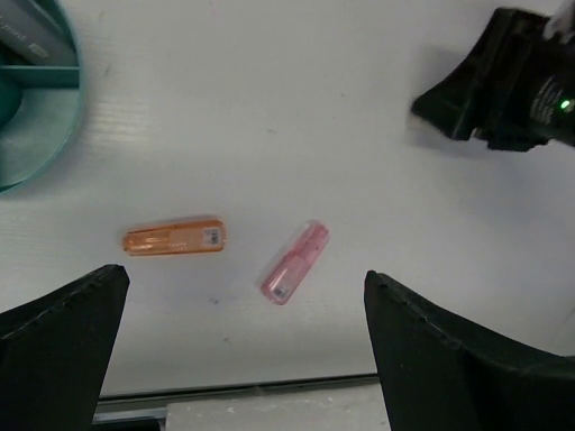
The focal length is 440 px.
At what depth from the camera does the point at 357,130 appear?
42.7cm

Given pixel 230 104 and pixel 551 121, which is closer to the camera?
pixel 551 121

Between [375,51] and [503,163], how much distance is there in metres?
0.199

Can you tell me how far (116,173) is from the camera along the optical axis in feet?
1.149

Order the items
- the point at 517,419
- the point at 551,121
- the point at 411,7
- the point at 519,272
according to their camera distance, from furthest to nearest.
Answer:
the point at 519,272, the point at 411,7, the point at 551,121, the point at 517,419

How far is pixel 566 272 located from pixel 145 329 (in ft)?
1.669

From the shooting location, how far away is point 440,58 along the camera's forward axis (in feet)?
1.478

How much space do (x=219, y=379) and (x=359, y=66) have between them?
0.322 meters

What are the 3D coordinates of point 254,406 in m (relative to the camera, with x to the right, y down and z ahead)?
(-0.032, 0.186, 0.421)

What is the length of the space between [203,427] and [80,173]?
255mm

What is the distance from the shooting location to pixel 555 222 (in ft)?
1.784

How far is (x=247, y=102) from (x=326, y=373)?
280 mm

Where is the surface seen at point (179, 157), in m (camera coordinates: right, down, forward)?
(-0.091, -0.048, 0.368)

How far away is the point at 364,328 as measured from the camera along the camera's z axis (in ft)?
1.519

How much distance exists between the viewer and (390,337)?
120 mm

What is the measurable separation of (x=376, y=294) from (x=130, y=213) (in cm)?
27.5

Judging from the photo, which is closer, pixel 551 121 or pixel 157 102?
pixel 551 121

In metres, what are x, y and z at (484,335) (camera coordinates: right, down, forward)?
(0.040, 0.025, 0.092)

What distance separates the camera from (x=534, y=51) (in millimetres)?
325

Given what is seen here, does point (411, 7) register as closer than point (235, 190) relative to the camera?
No

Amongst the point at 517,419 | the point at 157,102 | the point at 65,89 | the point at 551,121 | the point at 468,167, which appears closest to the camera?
the point at 517,419

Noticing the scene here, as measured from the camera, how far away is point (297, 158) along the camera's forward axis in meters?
0.408

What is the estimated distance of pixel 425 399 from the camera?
0.095 m
